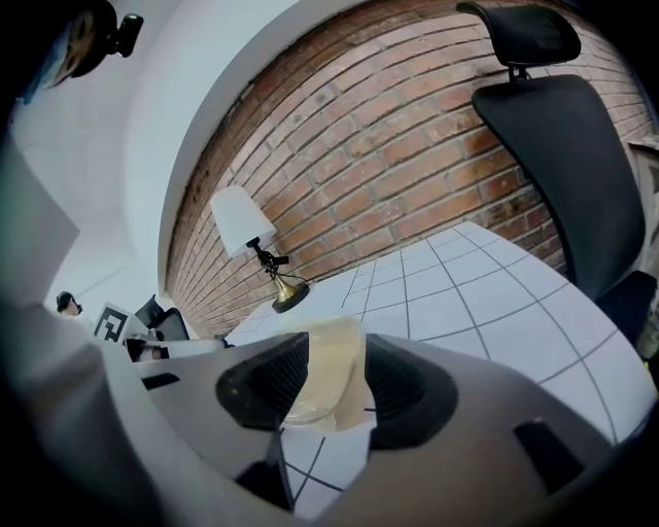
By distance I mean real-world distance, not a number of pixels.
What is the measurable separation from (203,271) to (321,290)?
919 millimetres

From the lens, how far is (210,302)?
99.6 cm

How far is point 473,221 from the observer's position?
11.96 inches

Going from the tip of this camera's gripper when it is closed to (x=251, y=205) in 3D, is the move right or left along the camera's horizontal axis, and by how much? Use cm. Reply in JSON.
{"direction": "left", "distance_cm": 21.9}

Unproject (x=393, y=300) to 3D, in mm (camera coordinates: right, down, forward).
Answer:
(90, 59, 220)

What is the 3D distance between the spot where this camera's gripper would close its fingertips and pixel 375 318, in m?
0.12

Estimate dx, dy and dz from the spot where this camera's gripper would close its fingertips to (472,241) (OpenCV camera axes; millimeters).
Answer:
(249, -86, 112)

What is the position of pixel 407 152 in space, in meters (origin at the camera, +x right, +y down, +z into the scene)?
(0.171, -0.250, 0.300)

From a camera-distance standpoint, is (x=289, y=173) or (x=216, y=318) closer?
(x=289, y=173)

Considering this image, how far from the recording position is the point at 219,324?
1.13 meters

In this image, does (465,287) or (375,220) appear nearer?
(465,287)

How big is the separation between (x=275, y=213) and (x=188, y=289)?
4.539 feet

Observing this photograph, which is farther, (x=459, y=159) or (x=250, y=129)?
(x=250, y=129)

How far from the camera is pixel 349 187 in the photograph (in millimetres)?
380

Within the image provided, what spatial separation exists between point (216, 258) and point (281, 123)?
2.343 feet

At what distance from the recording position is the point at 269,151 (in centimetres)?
40.3

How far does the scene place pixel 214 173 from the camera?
0.50m

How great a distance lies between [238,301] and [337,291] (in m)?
0.73

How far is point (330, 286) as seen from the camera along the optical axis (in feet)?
1.36

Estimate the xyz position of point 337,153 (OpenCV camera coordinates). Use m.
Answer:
(0.010, -0.272, 0.352)

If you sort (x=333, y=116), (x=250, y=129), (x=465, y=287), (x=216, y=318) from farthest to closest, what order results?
1. (x=216, y=318)
2. (x=250, y=129)
3. (x=333, y=116)
4. (x=465, y=287)

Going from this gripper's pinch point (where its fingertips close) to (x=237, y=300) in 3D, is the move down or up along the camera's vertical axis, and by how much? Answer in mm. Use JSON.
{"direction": "down", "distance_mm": 177}

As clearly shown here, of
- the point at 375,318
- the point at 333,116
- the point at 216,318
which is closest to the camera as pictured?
the point at 375,318

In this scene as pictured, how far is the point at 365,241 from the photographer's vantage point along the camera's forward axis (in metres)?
0.42

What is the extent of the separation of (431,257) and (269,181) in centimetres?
49.2

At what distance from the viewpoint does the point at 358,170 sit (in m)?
0.35

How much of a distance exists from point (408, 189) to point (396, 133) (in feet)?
0.46
